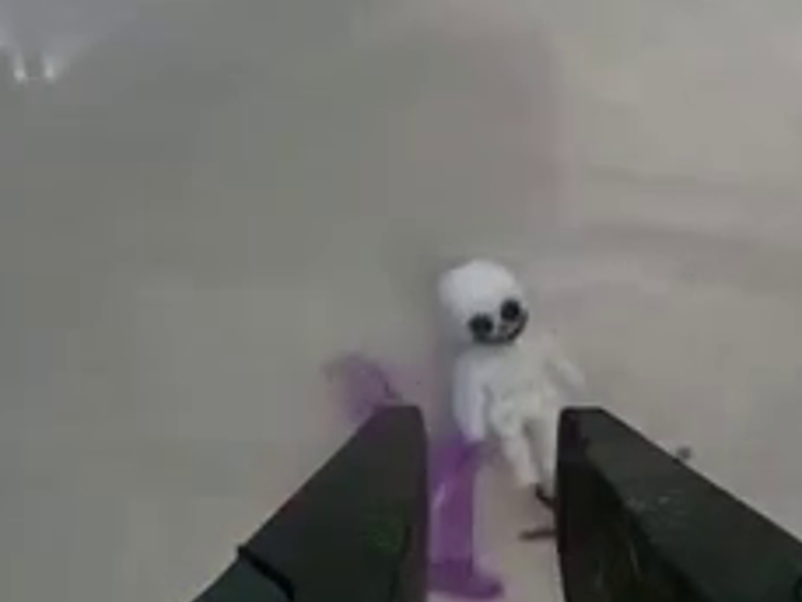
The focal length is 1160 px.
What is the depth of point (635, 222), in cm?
18.5
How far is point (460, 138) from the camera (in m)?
0.176
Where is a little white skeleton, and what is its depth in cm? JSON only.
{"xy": [513, 369], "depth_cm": 18.6}
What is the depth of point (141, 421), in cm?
17.9
